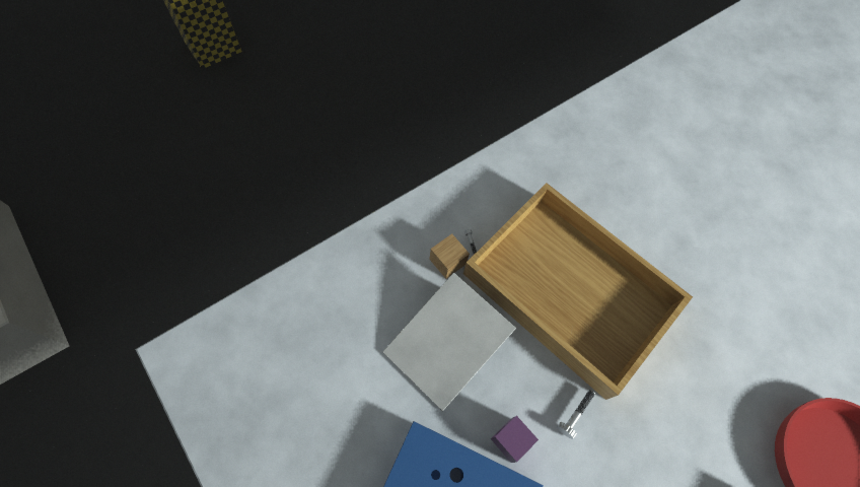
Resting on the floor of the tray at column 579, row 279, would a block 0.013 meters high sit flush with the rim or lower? yes
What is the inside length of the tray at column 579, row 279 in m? 0.190 meters
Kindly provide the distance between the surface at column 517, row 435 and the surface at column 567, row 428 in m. 0.054 meters
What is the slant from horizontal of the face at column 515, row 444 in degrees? 0 deg
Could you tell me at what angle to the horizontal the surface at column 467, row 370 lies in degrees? 18 deg
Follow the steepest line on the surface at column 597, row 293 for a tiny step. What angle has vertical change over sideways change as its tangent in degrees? 0 deg
